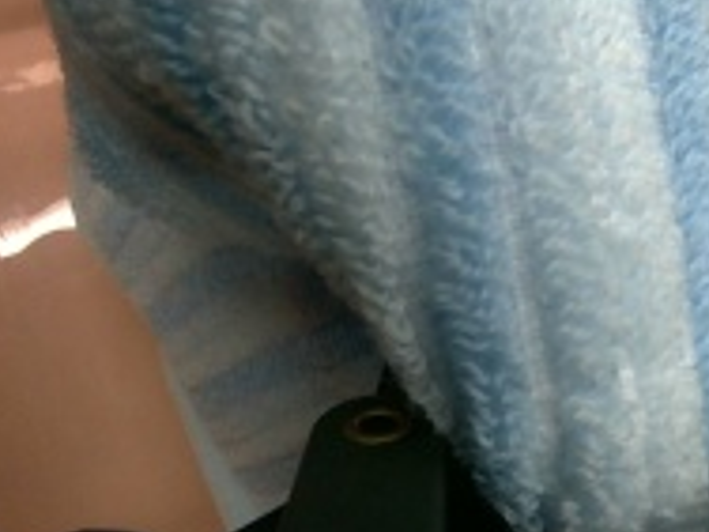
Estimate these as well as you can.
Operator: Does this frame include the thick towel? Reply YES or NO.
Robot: YES.
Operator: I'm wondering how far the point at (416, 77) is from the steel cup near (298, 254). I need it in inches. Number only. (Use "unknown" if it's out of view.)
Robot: unknown
